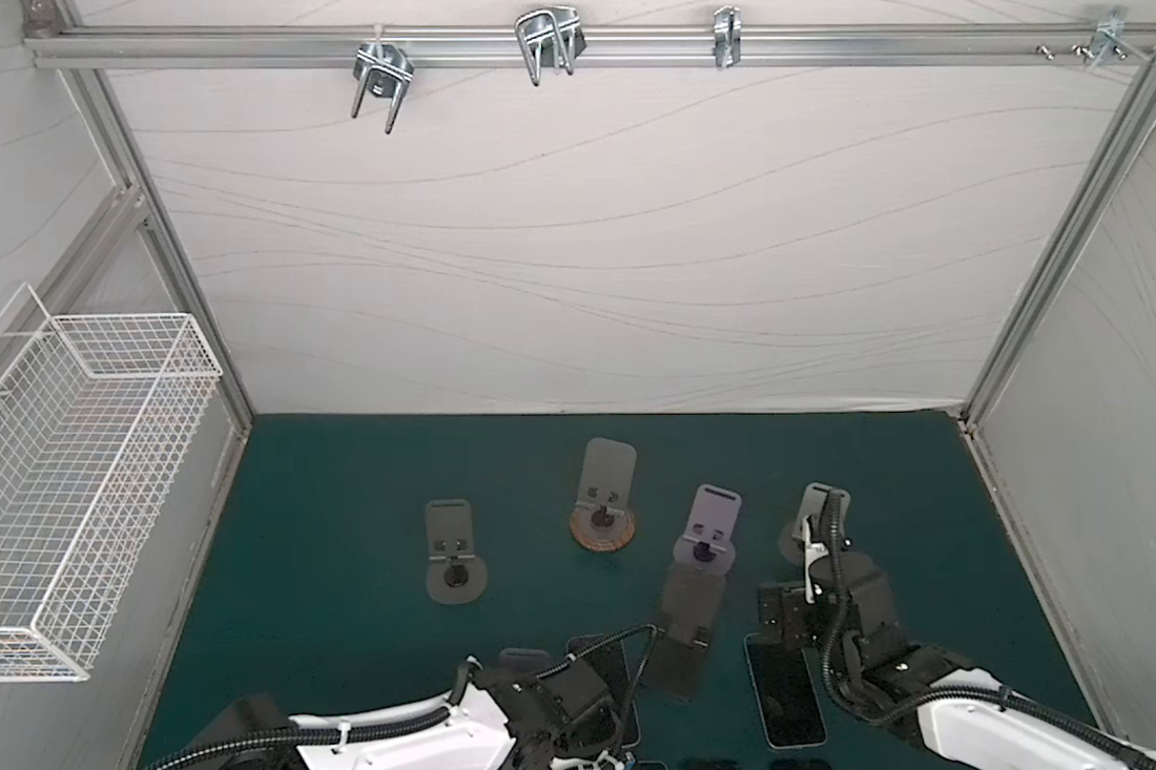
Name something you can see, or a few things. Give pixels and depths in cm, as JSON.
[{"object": "grey round stand", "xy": [455, 577], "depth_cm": 105.9}]
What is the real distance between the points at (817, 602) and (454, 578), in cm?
53.1
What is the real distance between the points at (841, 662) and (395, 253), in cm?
77.7
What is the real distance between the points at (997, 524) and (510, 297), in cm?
78.6
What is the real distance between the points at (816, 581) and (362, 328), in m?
0.777
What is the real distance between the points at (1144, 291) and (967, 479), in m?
0.355
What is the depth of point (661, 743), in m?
0.899
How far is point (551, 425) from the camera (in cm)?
125.7
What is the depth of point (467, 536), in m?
0.994
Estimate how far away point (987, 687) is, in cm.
58.0
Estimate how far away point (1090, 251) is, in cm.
102.4
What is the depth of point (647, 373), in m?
1.221
